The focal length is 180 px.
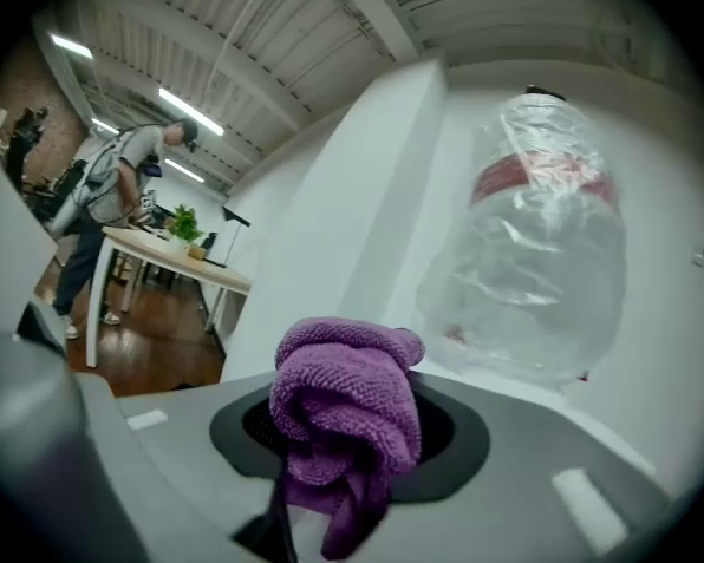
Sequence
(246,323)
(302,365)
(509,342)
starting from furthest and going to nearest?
1. (246,323)
2. (509,342)
3. (302,365)

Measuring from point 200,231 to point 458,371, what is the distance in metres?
1.402

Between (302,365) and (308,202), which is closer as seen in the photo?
(302,365)

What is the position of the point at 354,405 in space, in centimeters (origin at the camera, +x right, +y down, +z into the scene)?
(0.1, 4.4, 5.5)

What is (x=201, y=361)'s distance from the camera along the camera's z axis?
45.93 inches

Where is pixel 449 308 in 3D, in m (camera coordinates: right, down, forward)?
(0.118, 0.033, 0.199)

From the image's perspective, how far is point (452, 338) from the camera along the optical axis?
183mm

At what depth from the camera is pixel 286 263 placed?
628mm

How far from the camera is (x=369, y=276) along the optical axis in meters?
0.488

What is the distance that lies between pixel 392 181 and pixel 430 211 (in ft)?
0.773

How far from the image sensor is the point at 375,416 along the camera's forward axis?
0.178 feet

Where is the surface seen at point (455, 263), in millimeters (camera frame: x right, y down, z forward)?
(124, -22, 197)

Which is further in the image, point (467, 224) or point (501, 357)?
point (467, 224)

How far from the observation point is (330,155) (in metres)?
0.763

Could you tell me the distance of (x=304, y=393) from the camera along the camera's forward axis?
60 millimetres

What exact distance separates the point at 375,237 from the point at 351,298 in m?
0.173

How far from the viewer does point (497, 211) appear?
0.507 feet

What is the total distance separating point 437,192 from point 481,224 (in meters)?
0.580

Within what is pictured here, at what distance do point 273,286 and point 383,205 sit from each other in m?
0.472

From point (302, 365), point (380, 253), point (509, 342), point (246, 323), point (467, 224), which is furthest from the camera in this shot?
point (246, 323)

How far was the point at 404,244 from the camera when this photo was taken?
2.023 ft

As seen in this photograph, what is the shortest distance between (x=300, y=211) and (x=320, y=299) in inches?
17.22

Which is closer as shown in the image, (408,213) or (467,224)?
(467,224)
